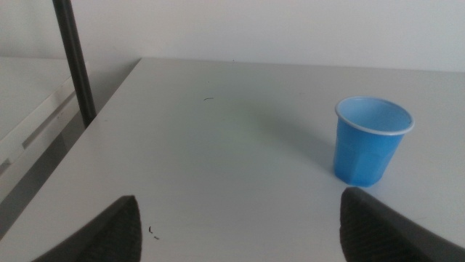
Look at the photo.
Query: What's the biggest dimension of the cup?
Result: It comes to about 9.3 centimeters.
Query: In terms of depth, which comes first from the camera: the dark upright pole or the cup?
Result: That would be the cup.
